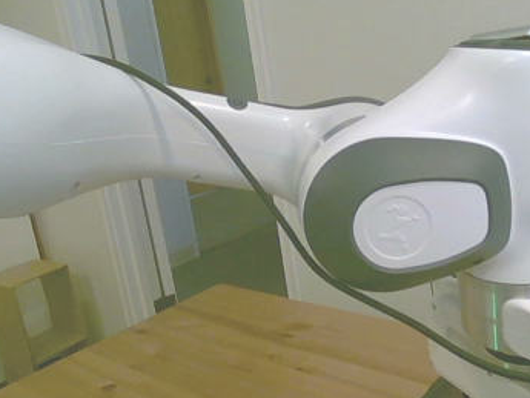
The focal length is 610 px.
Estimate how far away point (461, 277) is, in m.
0.370
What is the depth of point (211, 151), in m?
0.407
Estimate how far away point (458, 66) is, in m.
0.319
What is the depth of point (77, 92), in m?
0.321
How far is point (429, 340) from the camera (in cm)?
47.6
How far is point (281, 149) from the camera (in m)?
0.418
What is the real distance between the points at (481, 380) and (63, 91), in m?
0.326
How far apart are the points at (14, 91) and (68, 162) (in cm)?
4.9
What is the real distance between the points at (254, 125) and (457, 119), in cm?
15.1
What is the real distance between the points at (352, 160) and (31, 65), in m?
0.165
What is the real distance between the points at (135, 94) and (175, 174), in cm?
6.2
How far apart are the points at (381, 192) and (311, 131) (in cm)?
11.2
